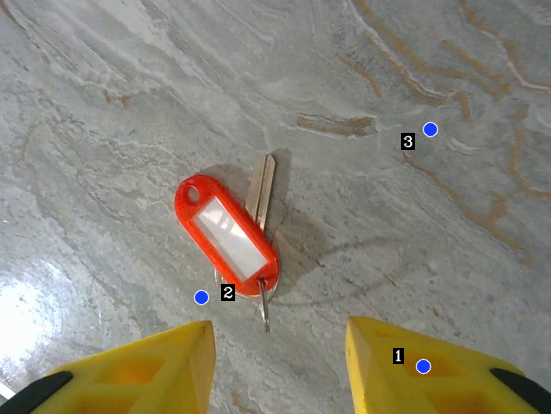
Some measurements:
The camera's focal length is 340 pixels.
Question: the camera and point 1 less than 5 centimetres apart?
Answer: no

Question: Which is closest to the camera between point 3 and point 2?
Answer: point 3

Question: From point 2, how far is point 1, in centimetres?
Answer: 8.4 centimetres

